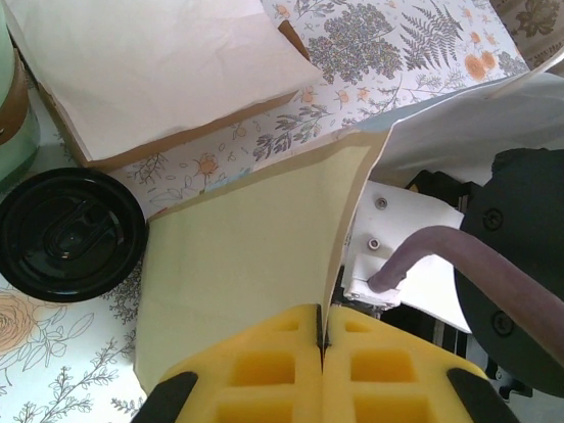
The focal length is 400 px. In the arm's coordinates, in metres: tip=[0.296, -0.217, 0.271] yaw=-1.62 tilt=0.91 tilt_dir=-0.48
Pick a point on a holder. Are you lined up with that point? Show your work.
Holder: pixel (4, 123)
Where the gripper would land if lowered vertically: (165, 325)
Error right in the image ≈ -0.110 m
Error up in the image ≈ 0.106 m
Image right, in the arm's axes = (cos(yaw), sin(yaw)) = (cos(-1.62), sin(-1.62)) = (-0.049, -0.999)
Image up, in the arm's axes = (-sin(yaw), cos(yaw)) = (0.999, -0.049)
Move = error right · image right + error up · image up = -0.110 · (-0.049, -0.999) + 0.106 · (0.999, -0.049) = (0.111, 0.105) m
Target = tip + move = (0.296, -0.217) + (0.111, 0.105) = (0.407, -0.112) m
Length of the move = √(0.111² + 0.105²) = 0.153 m
Lined up (within 0.02 m)? 0.153 ≥ 0.02, so no
